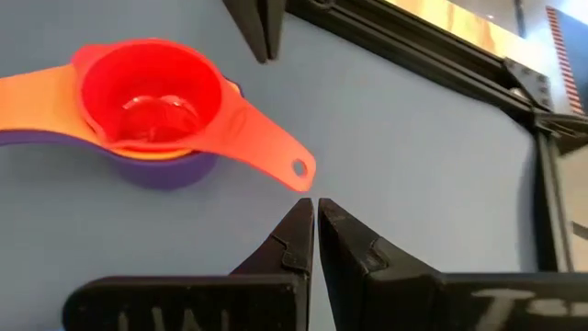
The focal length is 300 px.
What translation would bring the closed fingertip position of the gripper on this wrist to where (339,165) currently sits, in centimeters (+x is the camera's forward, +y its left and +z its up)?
(14.2, -3.2, 1.8)

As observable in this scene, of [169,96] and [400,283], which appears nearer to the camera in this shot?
[400,283]

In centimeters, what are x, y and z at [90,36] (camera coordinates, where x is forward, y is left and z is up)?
(24.5, 16.3, 10.6)

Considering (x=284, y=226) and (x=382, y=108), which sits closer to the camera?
(x=284, y=226)

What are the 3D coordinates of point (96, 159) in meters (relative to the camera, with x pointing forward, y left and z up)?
(0.204, 0.131, 0.004)

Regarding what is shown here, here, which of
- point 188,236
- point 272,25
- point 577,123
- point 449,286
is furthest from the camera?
point 577,123

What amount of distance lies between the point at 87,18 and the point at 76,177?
0.147 m

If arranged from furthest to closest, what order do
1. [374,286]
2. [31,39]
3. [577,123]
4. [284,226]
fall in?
[577,123]
[31,39]
[284,226]
[374,286]

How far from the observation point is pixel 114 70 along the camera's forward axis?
0.176 m

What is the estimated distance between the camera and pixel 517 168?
30.1 cm

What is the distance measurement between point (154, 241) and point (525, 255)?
29.9 centimetres

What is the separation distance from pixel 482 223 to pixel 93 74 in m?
0.312

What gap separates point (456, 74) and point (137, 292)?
0.360m

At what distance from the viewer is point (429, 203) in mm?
258

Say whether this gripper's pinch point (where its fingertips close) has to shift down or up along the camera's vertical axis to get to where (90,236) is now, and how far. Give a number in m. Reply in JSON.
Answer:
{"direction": "down", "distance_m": 0.025}

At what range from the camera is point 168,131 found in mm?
195

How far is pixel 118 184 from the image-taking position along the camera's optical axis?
0.656 ft

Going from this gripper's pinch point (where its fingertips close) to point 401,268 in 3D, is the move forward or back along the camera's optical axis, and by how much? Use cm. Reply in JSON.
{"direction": "back", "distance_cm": 4.8}

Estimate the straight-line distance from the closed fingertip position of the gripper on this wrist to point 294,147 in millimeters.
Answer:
77

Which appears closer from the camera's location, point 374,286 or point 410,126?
point 374,286

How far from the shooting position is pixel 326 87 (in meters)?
0.286

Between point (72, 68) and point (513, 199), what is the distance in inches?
14.25

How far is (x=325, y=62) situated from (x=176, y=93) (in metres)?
0.161

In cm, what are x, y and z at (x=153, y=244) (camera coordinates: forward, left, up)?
(19.0, 8.6, -5.0)

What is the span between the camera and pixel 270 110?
10.15 inches

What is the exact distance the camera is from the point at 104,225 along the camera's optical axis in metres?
0.187

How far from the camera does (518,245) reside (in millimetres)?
261
